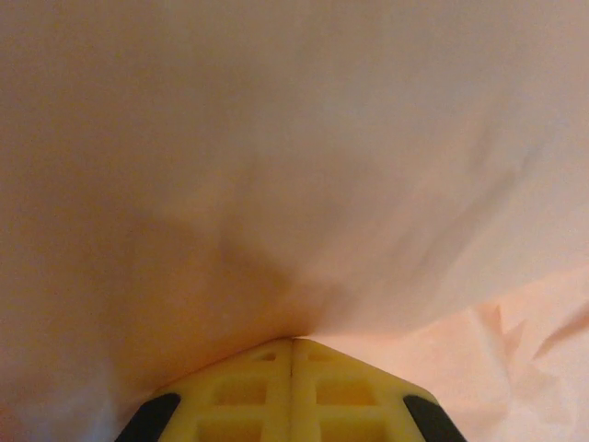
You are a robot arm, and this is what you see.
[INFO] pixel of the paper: 294,166
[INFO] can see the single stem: N
